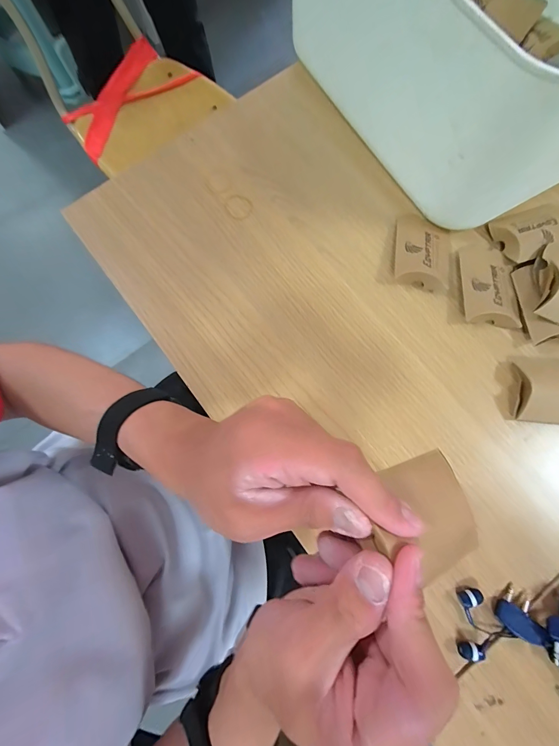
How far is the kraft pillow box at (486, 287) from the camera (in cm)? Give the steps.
Edges: (481, 245), (494, 325)
Real size: about 8.3 cm
Apparent size = sqrt((494 - 481)^2 + (325 - 245)^2) = 81 px
Focal length: about 320 px
Depth = focal length * real size / apparent size = 320 * 8.3 / 81 = 32.8 cm
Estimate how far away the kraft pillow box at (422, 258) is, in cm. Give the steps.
Edges: (419, 217), (420, 287)
Real size: about 7.4 cm
Apparent size = sqrt((420 - 419)^2 + (287 - 217)^2) = 70 px
Depth = focal length * real size / apparent size = 320 * 7.4 / 70 = 33.8 cm
